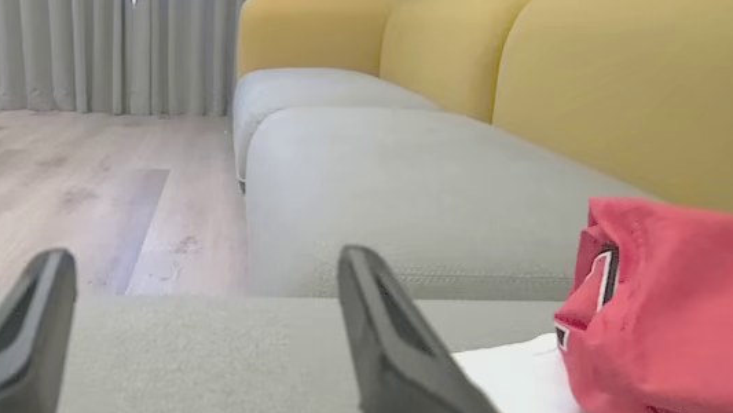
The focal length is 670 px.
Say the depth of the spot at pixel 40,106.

about 347.4 cm

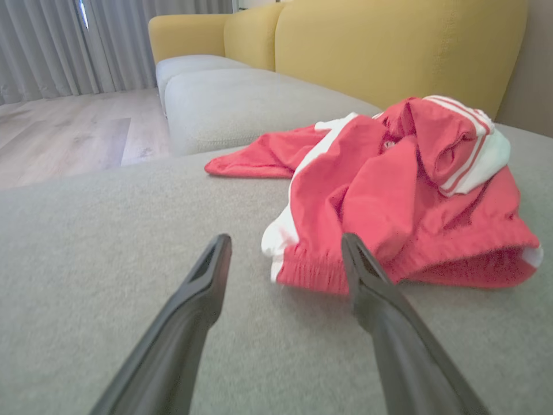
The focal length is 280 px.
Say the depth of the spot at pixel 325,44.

about 109.1 cm

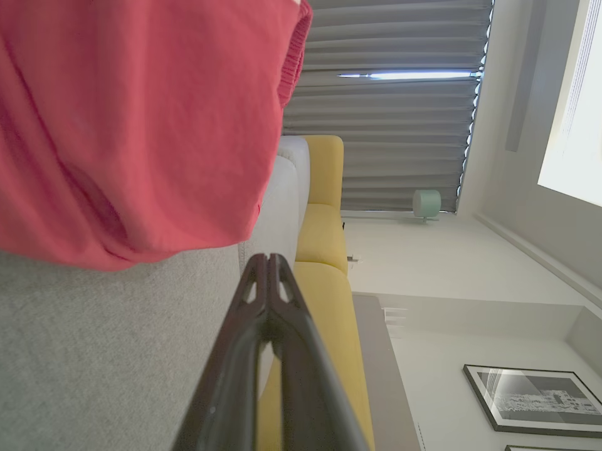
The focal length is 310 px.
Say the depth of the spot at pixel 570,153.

about 273.9 cm

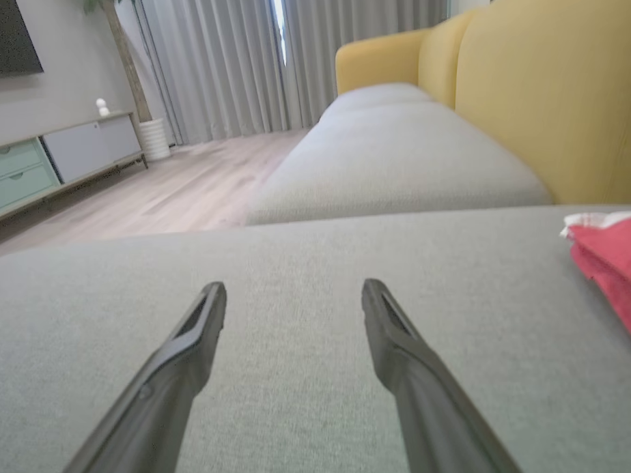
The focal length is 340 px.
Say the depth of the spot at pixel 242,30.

about 336.3 cm

